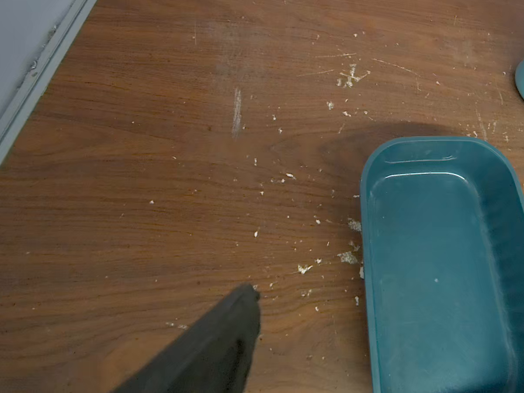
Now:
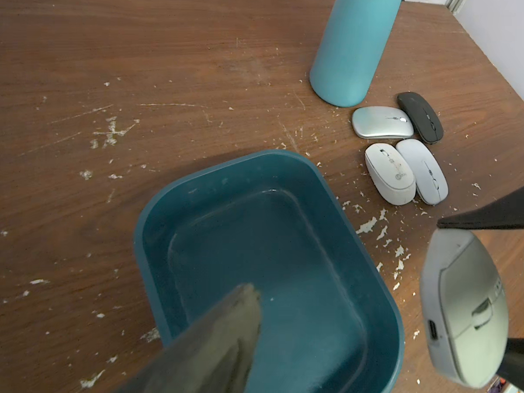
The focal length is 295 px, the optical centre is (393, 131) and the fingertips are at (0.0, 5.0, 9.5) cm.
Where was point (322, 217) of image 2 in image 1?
[503, 226]
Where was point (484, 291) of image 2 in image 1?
out of view
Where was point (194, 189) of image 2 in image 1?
[404, 150]
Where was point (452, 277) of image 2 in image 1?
out of view
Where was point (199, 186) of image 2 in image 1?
[409, 149]
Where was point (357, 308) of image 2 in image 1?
[514, 339]
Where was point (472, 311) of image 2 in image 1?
out of view
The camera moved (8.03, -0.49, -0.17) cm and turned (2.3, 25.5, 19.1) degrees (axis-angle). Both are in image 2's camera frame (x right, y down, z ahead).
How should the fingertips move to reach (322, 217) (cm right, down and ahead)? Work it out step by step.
In image 1: (503, 226)
Lens distortion: small
With the camera's turn undone = (503, 226) rotated by (-2.3, -25.5, -19.1) degrees = (395, 213)
Shift in x = 395 - 322 = 73 px
Pixels from centre = 395 - 393 = 2 px
Depth = (focal length * move right - pixels from centre * move ahead) / shift = (295 * 8.03 - 2 * (-0.17)) / 73 = (2368.85 - (-0.34)) / 73 = 2369.19 / 73 = 32.5 cm
Right of the camera: about -7.9 cm
Down from the camera: about 8.9 cm
Offset = (right, down, depth) - fingertips = (-7.9, 8.9, 32.5) - (0.0, 5.0, 9.5) = (-7.9, 3.9, 23.0) cm
Between the fingers? no
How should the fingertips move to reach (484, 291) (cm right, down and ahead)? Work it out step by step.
In image 1: out of view, so can't triangulate
Depth by eye: about 14.9 cm
Right of the camera: about 4.6 cm
Down from the camera: about 7.6 cm
Offset = (right, down, depth) - fingertips = (4.6, 7.6, 14.9) - (0.0, 5.0, 9.5) = (4.6, 2.6, 5.4) cm
Between the fingers? no
